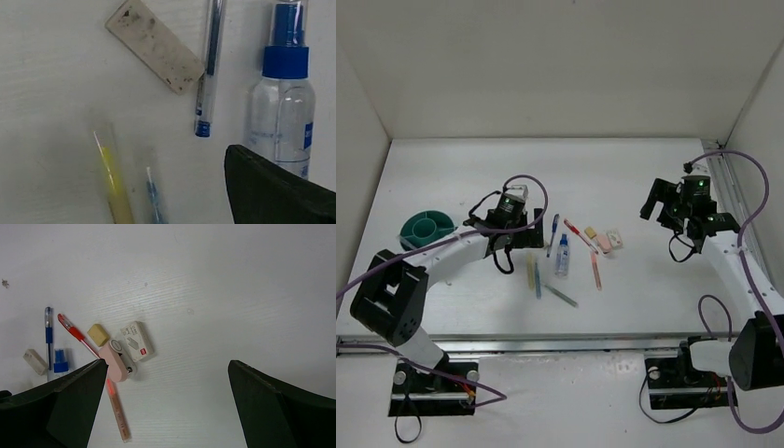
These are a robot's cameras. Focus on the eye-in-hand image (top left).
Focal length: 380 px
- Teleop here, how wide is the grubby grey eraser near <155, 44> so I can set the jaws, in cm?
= 2.1
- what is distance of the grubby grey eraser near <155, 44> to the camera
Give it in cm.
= 19.1
